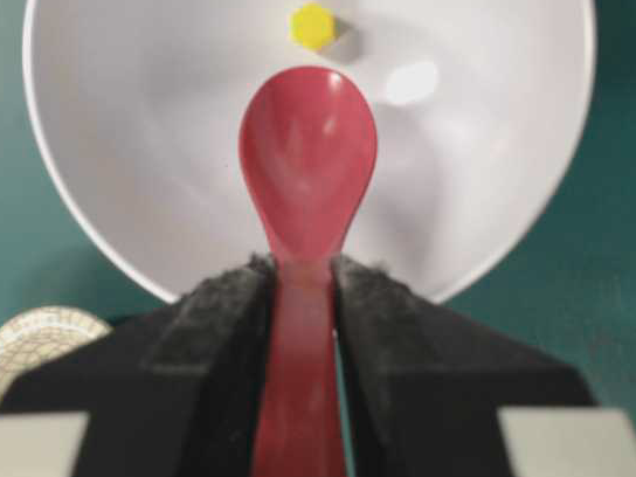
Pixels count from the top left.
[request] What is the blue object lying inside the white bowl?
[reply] It's yellow, not blue: a small chunky piece.
[request] Please tell me the depth of the spot @ column 312, row 25 as seen from the camera.
[reply] 249 millimeters
[request] How much more distant from the viewpoint is the spot at pixel column 492, row 5 than the spot at pixel column 379, row 288?
[reply] 104 millimeters
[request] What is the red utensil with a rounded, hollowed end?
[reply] A spoon.
[request] Quick one: depth of the spot at pixel column 27, row 244?
[reply] 286 millimeters
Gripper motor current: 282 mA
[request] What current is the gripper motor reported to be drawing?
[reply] 282 mA
[request] How far is it from the spot at pixel column 605, row 444 over to the spot @ column 312, row 25?
[reply] 202 millimeters
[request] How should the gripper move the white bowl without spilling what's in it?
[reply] Grip it by the rim and keep it level while lifting slowly.
